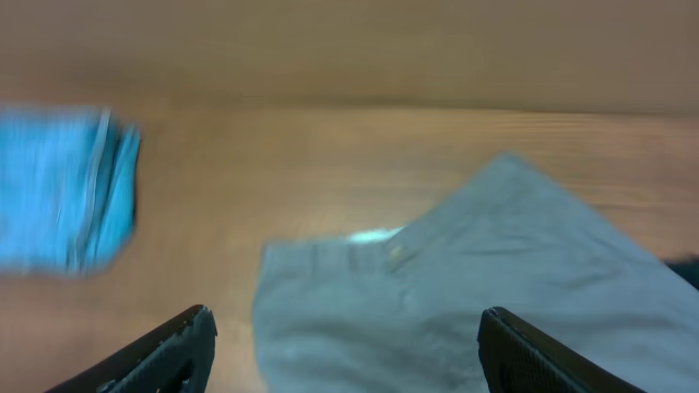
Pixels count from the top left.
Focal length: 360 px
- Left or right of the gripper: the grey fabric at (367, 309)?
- right
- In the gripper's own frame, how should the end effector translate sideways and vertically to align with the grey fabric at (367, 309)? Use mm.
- 26 mm right, then 264 mm down
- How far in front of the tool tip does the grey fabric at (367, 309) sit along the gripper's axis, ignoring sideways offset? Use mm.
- 295 mm
